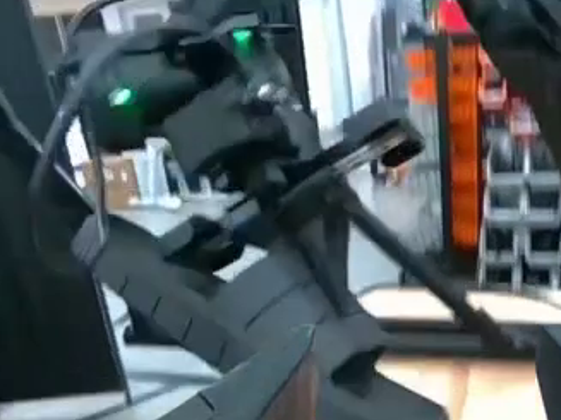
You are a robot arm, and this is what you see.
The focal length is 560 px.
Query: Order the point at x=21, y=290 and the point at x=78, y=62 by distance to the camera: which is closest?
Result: the point at x=78, y=62
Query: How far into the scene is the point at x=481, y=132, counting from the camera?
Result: 2.23 m
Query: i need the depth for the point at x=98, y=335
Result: 2.06 m
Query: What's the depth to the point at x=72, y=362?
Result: 2.11 m
